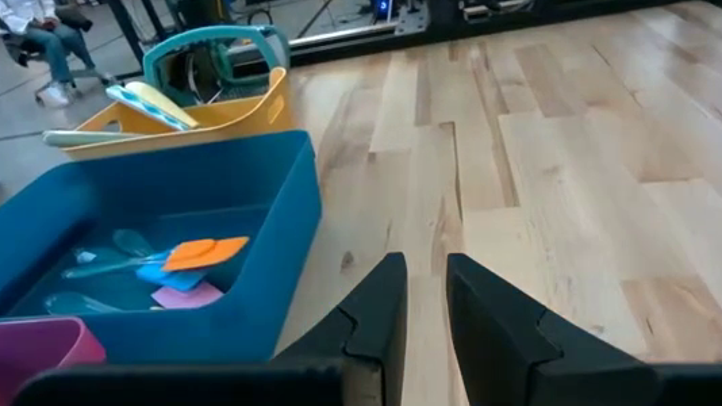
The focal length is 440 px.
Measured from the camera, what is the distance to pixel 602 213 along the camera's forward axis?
1.089 feet

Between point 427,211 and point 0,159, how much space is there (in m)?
3.215

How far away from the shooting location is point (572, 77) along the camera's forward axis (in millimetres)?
494

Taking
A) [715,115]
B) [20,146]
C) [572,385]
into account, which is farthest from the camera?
[20,146]

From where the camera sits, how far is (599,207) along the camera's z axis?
336 mm

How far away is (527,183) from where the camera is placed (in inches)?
14.91

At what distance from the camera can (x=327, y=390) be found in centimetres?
3.6

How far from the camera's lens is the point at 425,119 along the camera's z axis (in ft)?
1.638

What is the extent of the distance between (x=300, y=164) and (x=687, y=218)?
28.8cm

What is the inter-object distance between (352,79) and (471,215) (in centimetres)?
33.4

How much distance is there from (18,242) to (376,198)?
0.304 m

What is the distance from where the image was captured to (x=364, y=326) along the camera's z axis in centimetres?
6.9

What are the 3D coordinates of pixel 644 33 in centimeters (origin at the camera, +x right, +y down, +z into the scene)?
(36.2, -21.7, 53.0)

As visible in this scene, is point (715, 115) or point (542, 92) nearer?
point (715, 115)

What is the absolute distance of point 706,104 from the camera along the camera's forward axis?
403 mm

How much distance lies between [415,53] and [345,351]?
637 millimetres

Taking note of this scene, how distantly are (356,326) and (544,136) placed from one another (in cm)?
41.0

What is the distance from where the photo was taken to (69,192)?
43.0 centimetres

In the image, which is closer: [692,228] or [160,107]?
[692,228]

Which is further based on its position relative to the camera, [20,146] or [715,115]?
[20,146]

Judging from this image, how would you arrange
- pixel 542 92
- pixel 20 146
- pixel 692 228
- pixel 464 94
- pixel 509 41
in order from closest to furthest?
pixel 692 228, pixel 542 92, pixel 464 94, pixel 509 41, pixel 20 146

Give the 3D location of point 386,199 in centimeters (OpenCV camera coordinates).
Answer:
(2.4, -0.3, 40.9)

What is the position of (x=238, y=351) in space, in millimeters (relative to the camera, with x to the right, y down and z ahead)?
(-71, 86, 261)
